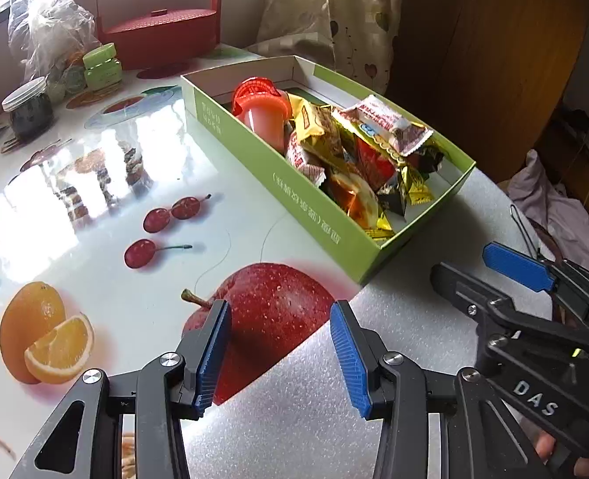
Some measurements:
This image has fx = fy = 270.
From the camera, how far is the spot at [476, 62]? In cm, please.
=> 57.0 centimetres
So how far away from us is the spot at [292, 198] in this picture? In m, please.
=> 0.162 metres
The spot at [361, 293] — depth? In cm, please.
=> 14.4 centimetres
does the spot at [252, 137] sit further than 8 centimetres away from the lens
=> yes
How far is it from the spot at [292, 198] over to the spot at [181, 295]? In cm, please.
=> 8.5 centimetres
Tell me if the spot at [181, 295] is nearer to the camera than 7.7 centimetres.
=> no
